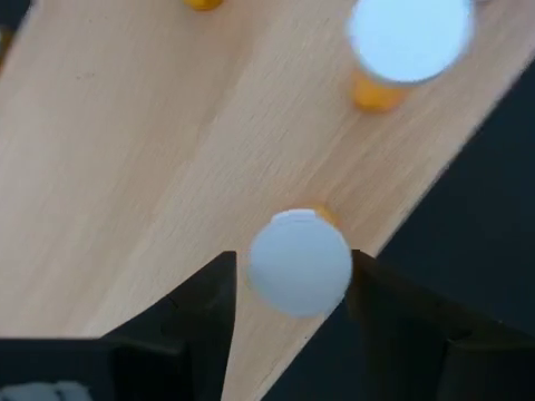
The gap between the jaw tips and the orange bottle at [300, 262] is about 2.1 centimeters.
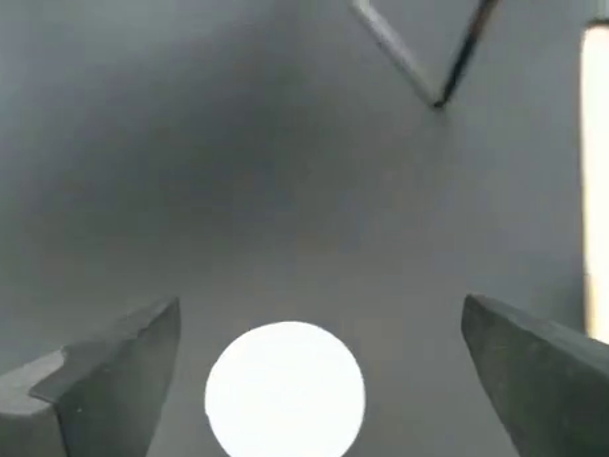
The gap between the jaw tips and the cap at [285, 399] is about 3.4 centimeters.
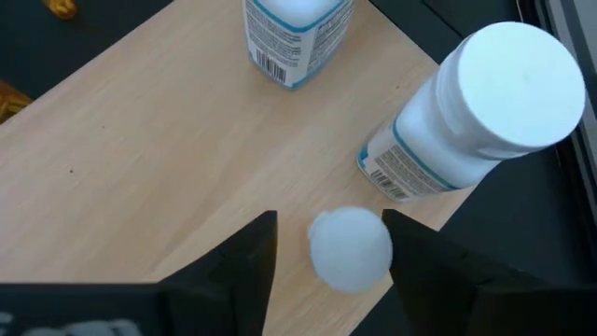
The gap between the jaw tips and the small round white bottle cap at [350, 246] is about 2.1 centimeters.
